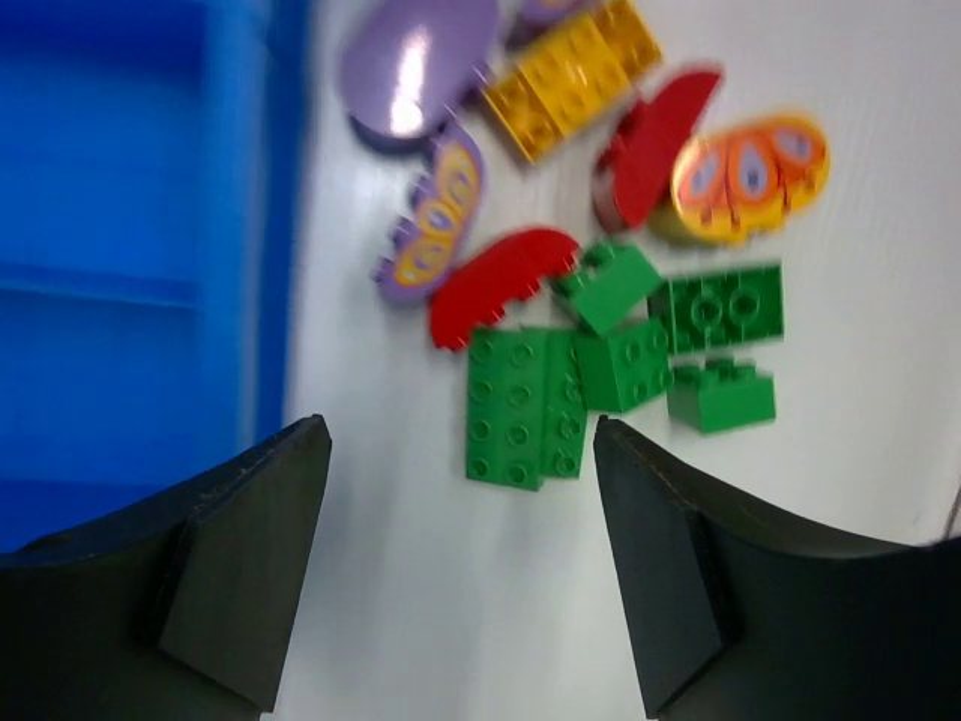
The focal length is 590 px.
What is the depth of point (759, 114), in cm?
24.1
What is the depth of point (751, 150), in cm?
21.2
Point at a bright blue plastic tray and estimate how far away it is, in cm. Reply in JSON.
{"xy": [152, 113], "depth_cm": 20.9}
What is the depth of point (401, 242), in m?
0.20
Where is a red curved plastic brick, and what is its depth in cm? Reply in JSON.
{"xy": [505, 274], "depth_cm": 20.9}
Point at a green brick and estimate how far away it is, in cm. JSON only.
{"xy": [718, 397], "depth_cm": 22.8}
